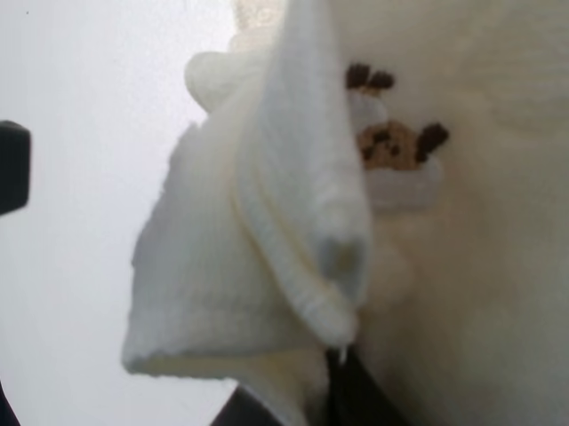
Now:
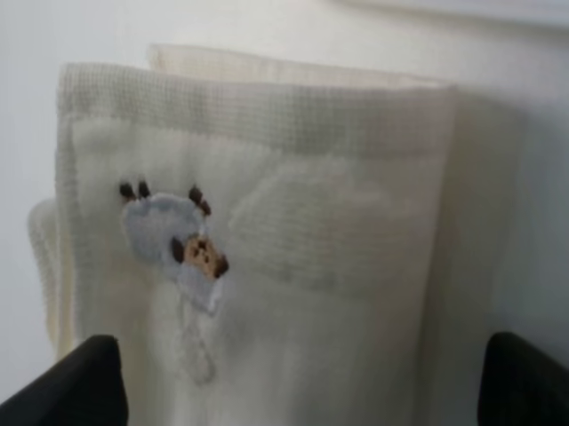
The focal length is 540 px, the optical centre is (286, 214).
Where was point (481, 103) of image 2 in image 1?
out of view
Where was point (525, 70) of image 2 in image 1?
out of view
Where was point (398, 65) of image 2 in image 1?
out of view
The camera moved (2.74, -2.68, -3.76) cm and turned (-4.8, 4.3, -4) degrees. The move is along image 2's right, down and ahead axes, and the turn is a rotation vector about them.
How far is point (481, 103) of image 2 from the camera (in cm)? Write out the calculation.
Match in image 1: out of view, so can't triangulate
Estimated depth ≈ 11.7 cm
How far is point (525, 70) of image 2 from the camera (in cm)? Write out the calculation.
Match in image 1: out of view, so can't triangulate
Estimated depth ≈ 10.9 cm
